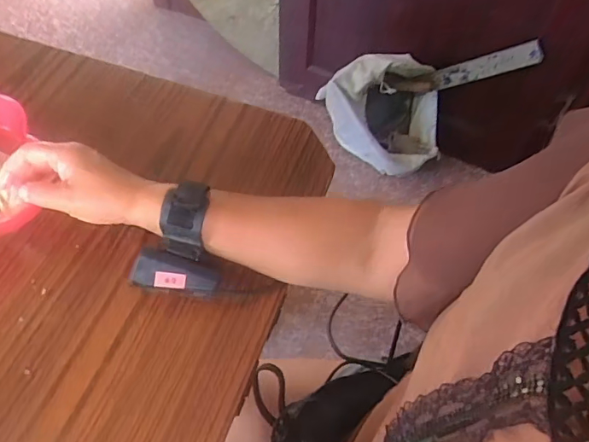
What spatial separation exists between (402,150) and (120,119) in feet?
3.188

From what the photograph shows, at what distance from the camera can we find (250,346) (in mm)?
399

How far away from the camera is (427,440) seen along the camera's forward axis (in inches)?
10.06

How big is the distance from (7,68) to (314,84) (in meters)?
1.097

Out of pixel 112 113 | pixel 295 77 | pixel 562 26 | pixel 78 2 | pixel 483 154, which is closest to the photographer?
pixel 112 113

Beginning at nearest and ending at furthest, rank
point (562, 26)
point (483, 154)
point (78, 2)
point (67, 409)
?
point (67, 409) < point (562, 26) < point (483, 154) < point (78, 2)

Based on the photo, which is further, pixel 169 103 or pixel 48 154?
pixel 169 103

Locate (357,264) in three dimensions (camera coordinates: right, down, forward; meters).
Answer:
(0.051, 0.035, 0.387)

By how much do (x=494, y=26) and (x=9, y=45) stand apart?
40.89 inches

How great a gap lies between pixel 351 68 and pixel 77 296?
0.925 m

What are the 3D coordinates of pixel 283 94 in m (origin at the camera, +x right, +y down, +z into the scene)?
(-0.036, -0.425, 1.615)

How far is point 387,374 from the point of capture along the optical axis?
490mm

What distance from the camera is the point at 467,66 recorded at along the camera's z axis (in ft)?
3.946

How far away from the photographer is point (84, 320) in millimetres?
404

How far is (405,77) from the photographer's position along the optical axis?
126.7 cm

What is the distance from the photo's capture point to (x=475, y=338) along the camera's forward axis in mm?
253

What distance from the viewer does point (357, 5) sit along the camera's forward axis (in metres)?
1.300

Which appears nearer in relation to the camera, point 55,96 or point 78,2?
point 55,96

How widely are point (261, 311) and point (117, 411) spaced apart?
0.134m

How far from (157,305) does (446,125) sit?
112.8cm

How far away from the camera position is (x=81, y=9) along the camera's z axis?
1789 millimetres

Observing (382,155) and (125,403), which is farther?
(382,155)

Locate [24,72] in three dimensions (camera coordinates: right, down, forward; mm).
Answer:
(-312, -172, 555)
